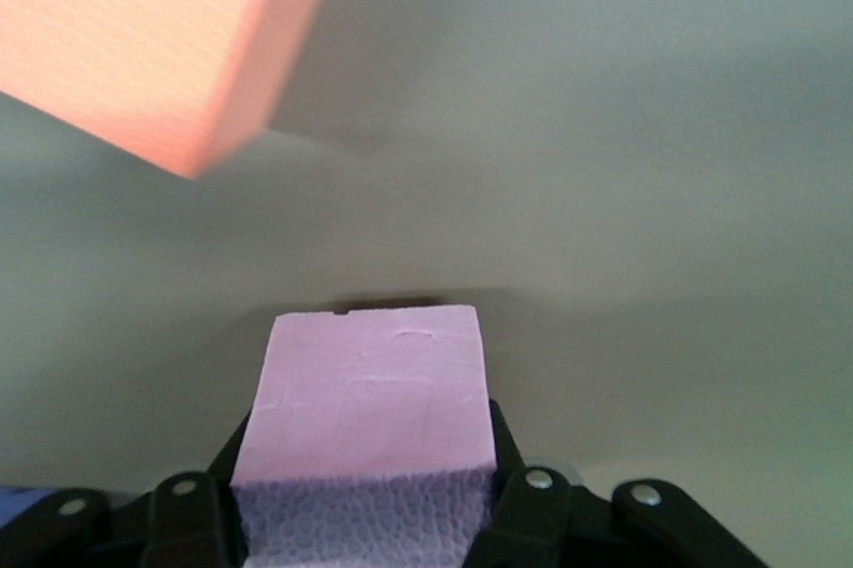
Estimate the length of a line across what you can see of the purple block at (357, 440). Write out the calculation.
Physical size ~ 5.4 cm
Endpoints: (241, 447), (493, 434)
Size in pixels = sqrt((493 - 241)**2 + (447 - 434)**2) = 252 px
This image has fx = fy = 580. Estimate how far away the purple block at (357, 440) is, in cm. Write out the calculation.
Depth = focal length * physical size / size in pixels = 580 * 5.4 / 252 = 12.4 cm
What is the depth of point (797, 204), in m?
0.179
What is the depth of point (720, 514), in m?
0.215
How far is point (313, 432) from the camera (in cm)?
12.4
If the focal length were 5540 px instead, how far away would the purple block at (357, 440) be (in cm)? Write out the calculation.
Depth = focal length * physical size / size in pixels = 5540 * 5.4 / 252 = 118.7 cm
